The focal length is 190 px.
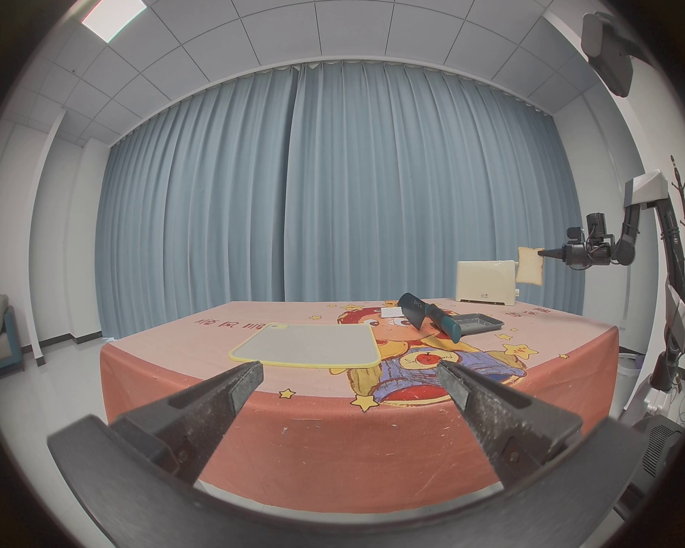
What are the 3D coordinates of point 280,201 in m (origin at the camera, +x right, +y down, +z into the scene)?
(-0.428, -0.506, 1.201)

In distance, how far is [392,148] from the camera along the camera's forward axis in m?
1.177

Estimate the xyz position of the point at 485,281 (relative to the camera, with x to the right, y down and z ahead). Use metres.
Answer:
(0.512, 0.026, 0.567)

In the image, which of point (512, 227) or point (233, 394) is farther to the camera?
point (512, 227)

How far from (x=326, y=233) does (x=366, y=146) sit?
710 mm

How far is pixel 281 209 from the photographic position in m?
1.207

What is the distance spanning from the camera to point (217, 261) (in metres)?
1.267

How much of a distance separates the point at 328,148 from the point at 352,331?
1317 millimetres

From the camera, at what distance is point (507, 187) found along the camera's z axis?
1140 mm

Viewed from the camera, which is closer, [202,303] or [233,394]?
[233,394]

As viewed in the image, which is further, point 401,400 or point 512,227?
point 512,227

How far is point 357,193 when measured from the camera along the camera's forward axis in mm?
1197

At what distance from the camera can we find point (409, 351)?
0.956 feet

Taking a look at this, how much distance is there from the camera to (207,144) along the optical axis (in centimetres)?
121.8

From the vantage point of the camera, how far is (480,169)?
45.17 inches

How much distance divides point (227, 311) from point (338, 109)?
5.231 feet

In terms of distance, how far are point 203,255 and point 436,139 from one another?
2.047 meters

